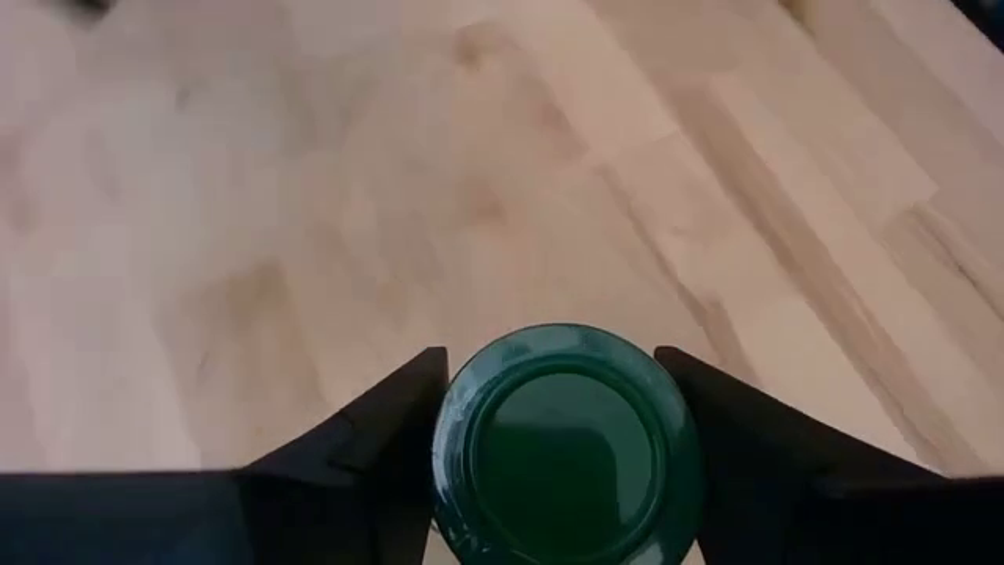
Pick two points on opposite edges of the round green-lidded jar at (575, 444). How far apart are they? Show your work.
True size ≈ 4.2 cm
Edges: (432, 444), (698, 444)
Size in the image = 698 - 432 = 266 px
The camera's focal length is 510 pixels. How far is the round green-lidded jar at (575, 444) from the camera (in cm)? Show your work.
Depth = focal length × true size / size in the image = 510 × 4.2 / 266 = 8.1 cm
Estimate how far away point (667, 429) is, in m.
0.078
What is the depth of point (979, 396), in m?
0.198
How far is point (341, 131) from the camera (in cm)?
22.4
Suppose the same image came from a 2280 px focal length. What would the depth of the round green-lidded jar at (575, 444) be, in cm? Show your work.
Depth = focal length × true size / size in the image = 2280 × 4.2 / 266 = 36.0 cm
